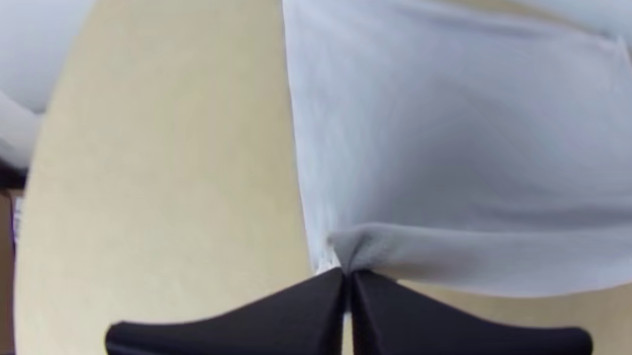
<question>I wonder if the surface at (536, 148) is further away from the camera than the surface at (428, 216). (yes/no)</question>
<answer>Yes.</answer>
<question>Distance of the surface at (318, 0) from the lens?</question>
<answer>Around 37.0 cm.</answer>
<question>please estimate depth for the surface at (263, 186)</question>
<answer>Around 28.6 cm.</answer>
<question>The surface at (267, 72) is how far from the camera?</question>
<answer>Around 32.7 cm.</answer>
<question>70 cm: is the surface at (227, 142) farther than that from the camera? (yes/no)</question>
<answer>No.</answer>
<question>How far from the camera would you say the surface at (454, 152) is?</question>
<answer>Around 29.7 cm.</answer>
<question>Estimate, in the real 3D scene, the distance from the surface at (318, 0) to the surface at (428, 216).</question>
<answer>Around 27.3 cm.</answer>
